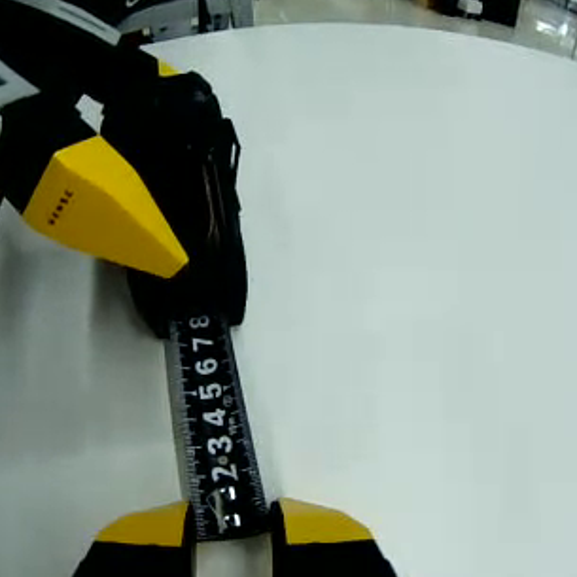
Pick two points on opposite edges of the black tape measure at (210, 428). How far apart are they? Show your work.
Actual size ≈ 2.3 cm
Edge pixels: (176, 436), (246, 421)
Size in pixels = √((246 − 176)² + (436 − 421)²) = 72 px
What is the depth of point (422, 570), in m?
0.105
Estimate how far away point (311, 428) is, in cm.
13.9
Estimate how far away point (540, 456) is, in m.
0.120
